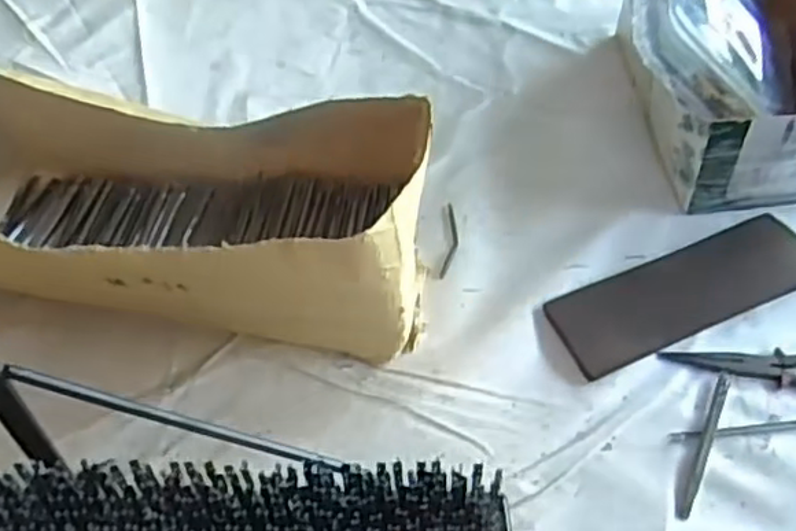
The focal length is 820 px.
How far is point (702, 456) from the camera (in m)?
0.661
